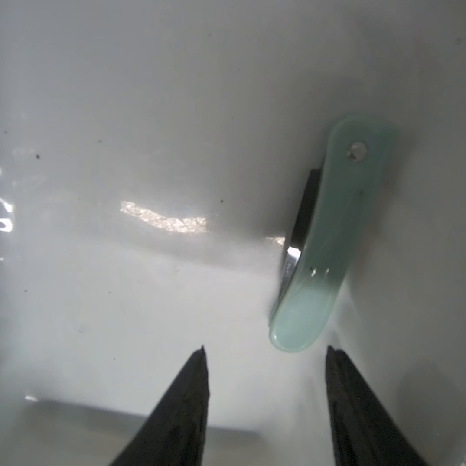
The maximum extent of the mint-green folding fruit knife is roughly ninety-four millimetres.
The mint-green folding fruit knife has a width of twenty-three millimetres.
